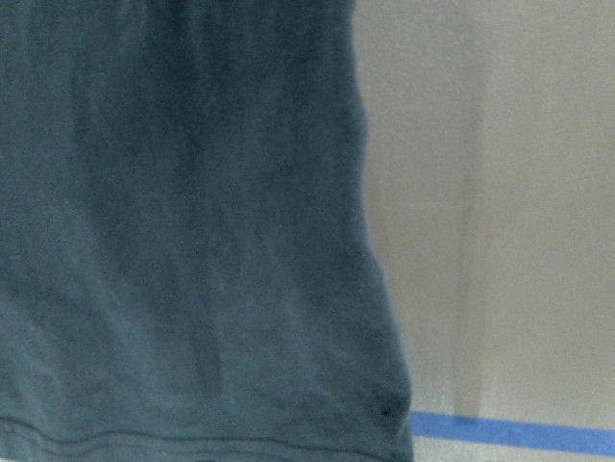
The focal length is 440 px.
How far would I have to move to get from the surface at 114,139 to the surface at 240,132 in a straight line (mm)? roughly 45 mm
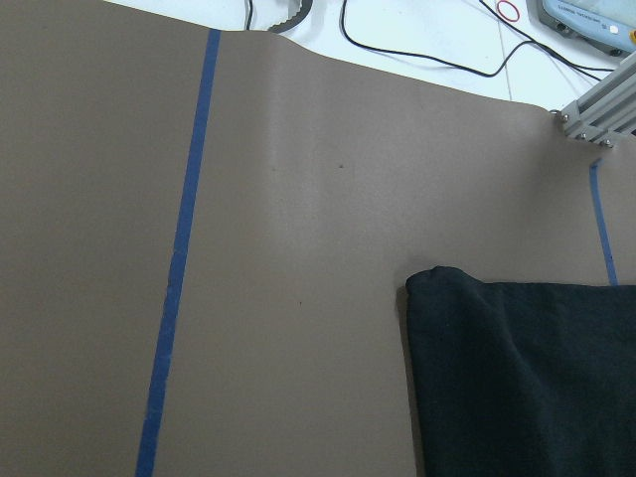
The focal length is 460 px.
How far would I have to move to get from the surface at 89,46 to the surface at 510,79 in a straight line (mm)? roughly 554 mm
